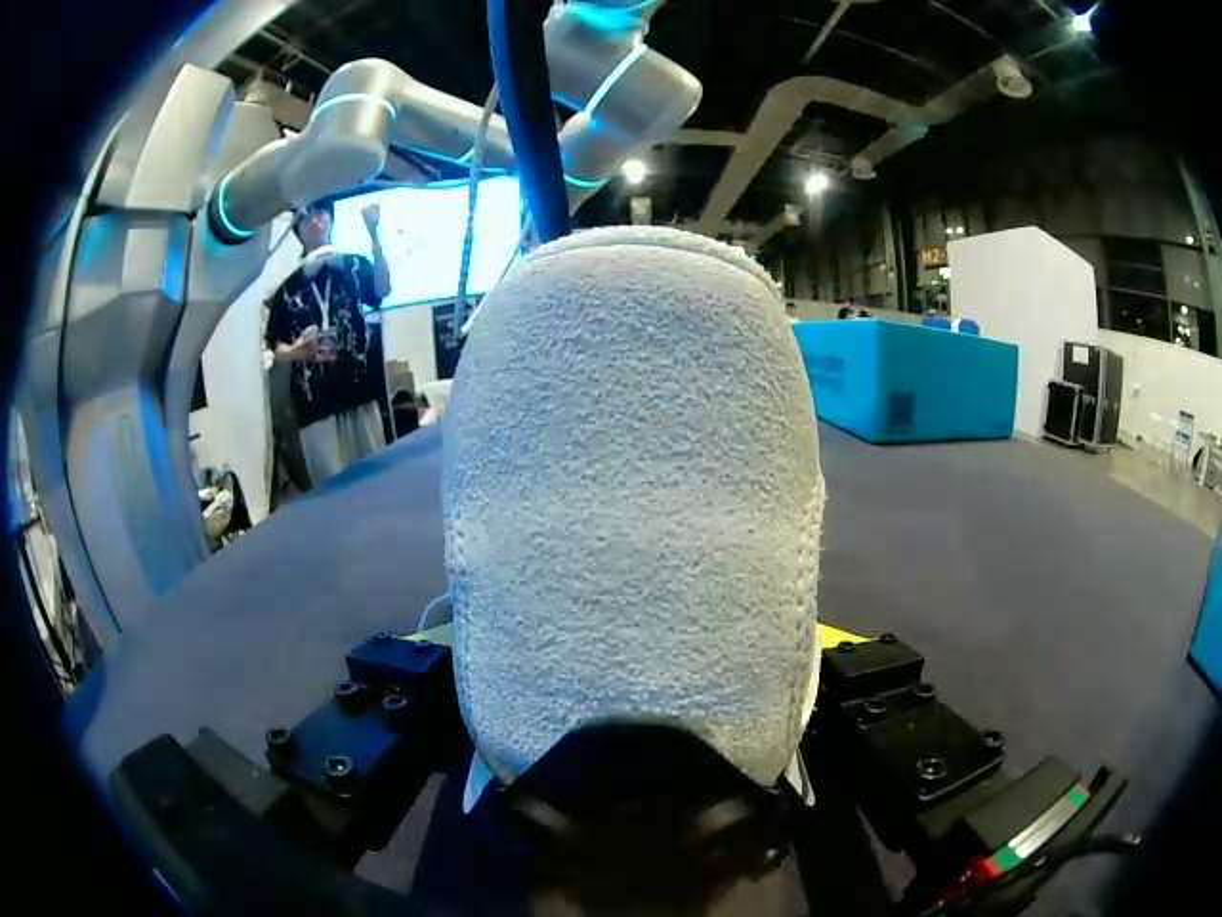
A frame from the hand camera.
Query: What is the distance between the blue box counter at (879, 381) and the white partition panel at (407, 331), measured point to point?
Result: 4688 millimetres
